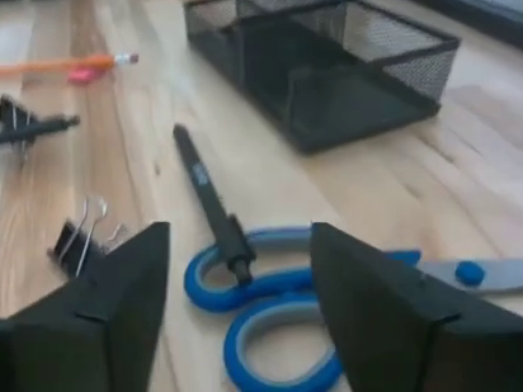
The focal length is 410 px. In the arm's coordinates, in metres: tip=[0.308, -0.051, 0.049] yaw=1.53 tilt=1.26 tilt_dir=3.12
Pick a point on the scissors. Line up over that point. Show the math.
Scissors: pixel (277, 303)
Spot straight below the gripper: (238, 350)
Gap right in the image ≈ 0.016 m
Gap up in the image ≈ 0.017 m
Image right, in the arm's axes = (cos(yaw), sin(yaw)) = (cos(1.53), sin(1.53)) = (0.041, 0.999)
Image up, in the arm's axes = (-sin(yaw), cos(yaw)) = (-0.999, 0.041)
Move = gap right × image right + gap up × image up = 0.016 × (0.041, 0.999) + 0.017 × (-0.999, 0.041) = (-0.016, 0.017) m
Target = tip + move = (0.308, -0.051) + (-0.016, 0.017) = (0.292, -0.034) m
Distance to move = √((-0.016)² + 0.017²) = 0.023 m
Lined up before moving (within 0.02 m)? 0.023 ≥ 0.02, so no
